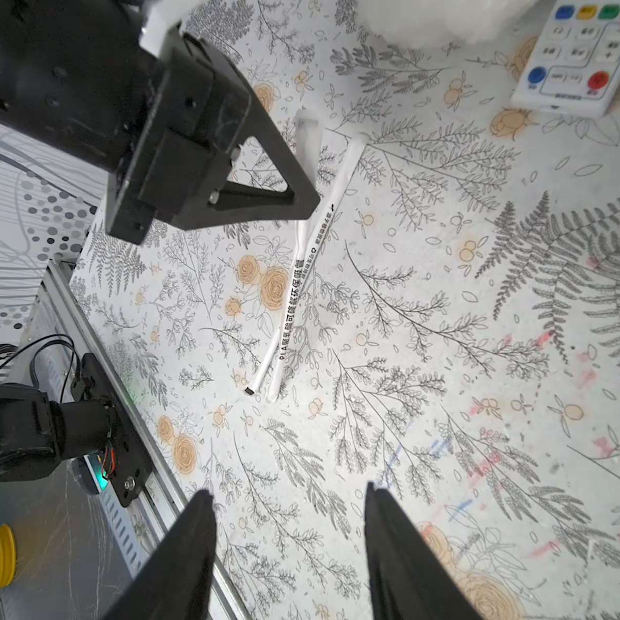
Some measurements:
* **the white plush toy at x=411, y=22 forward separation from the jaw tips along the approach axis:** 20.3 centimetres
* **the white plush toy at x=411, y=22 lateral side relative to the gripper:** right
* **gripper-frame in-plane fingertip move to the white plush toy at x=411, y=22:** right by 7.2 centimetres / up by 14.0 centimetres
